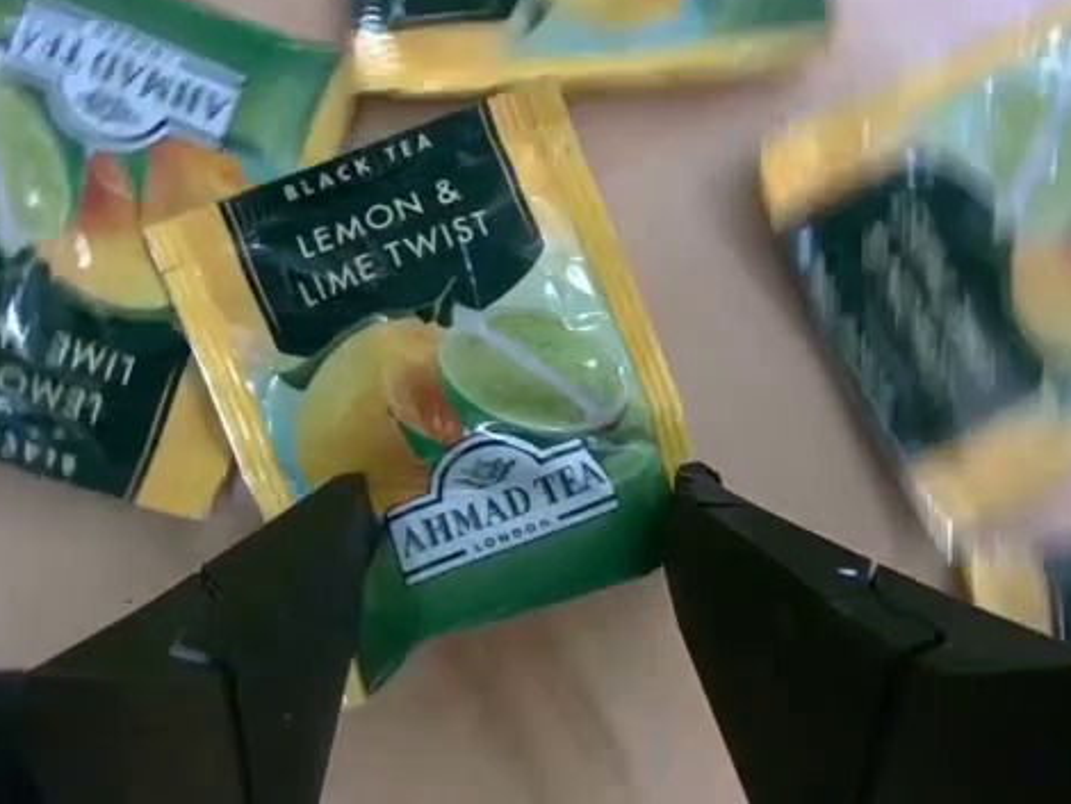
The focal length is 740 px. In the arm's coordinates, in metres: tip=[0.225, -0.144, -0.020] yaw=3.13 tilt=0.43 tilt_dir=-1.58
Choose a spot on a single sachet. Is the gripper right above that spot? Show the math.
Single sachet: at (427, 442)
Spot straight below the gripper: (527, 514)
Offset right in the image ≈ -0.014 m
Offset up in the image ≈ 0.011 m
Image right, in the arm's axes = (cos(yaw), sin(yaw)) = (cos(3.13), sin(3.13)) = (-1.000, 0.012)
Image up, in the arm's axes = (-sin(yaw), cos(yaw)) = (-0.012, -1.000)
Move = offset right × image right + offset up × image up = -0.014 × (-1.000, 0.012) + 0.011 × (-0.012, -1.000) = (0.014, -0.011) m
Target = tip + move = (0.225, -0.144) + (0.014, -0.011) = (0.239, -0.155) m
Distance to move = √(0.014² + (-0.011)²) = 0.018 m
Lined up (within 0.02 m)? 0.018 < 0.02, so yes
